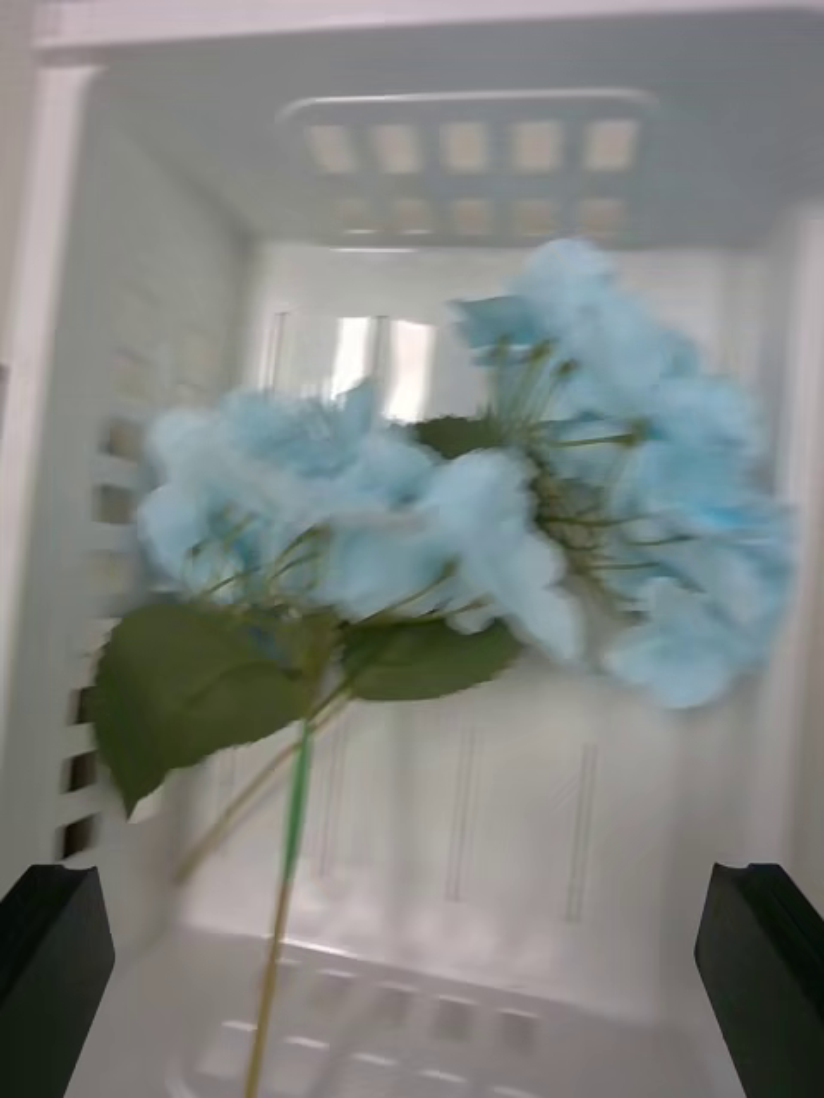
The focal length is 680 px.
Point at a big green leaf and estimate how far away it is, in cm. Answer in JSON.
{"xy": [158, 692], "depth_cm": 23.9}
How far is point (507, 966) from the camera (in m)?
0.281
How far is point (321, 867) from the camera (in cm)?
29.7
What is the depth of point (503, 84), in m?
0.215
